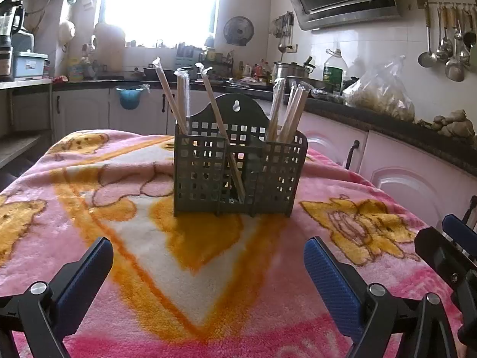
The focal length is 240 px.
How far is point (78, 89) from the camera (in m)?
1.351
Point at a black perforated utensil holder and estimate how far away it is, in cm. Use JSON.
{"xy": [204, 186], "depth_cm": 30.8}
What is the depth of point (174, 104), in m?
0.270
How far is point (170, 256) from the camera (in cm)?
23.5
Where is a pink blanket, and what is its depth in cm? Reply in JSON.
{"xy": [208, 316], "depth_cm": 16.8}
